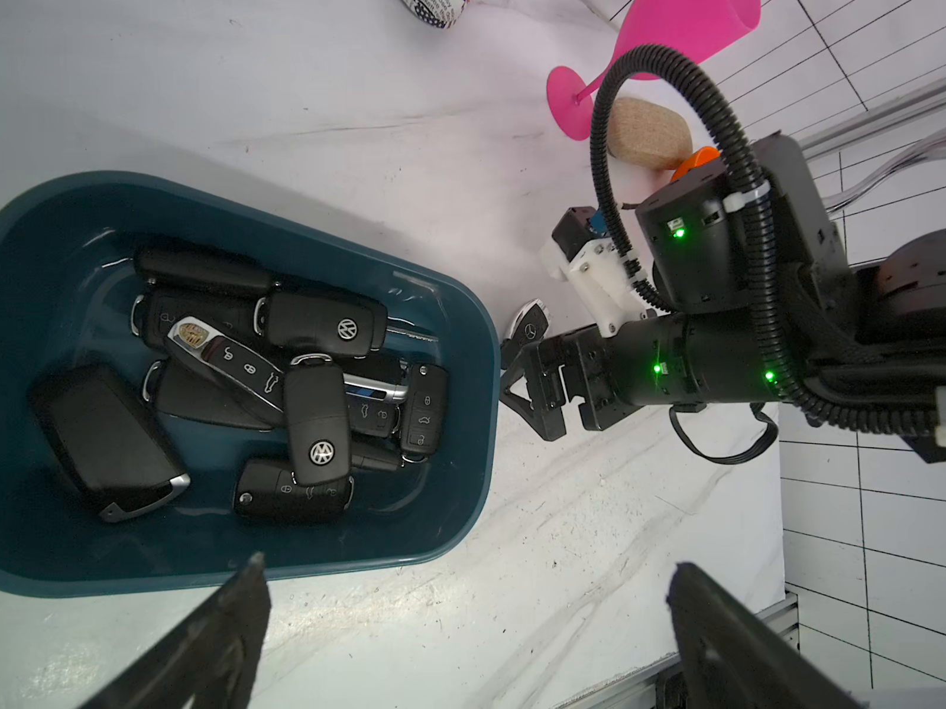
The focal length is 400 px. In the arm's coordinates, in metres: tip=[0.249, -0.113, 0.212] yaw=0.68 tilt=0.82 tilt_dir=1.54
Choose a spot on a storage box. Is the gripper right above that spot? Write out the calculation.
Storage box: at (15, 277)
Where the gripper would land: (303, 484)
Offset right in the picture: about -0.114 m
Offset up in the picture: about 0.087 m
Picture right, in the arm's axes = (cos(yaw), sin(yaw)) = (cos(0.68), sin(0.68)) = (0.778, 0.629)
Picture up, in the arm's axes = (-sin(yaw), cos(yaw)) = (-0.629, 0.778)
Move = offset right * picture right + offset up * picture up = -0.114 * (0.778, 0.629) + 0.087 * (-0.629, 0.778) = (-0.143, -0.004) m
Goal = tip + move = (0.249, -0.113) + (-0.143, -0.004) = (0.106, -0.117) m
Distance to move = sqrt((-0.143)^2 + (-0.004)^2) = 0.143 m
Lined up (within 0.02 m)? 0.143 >= 0.02, so no
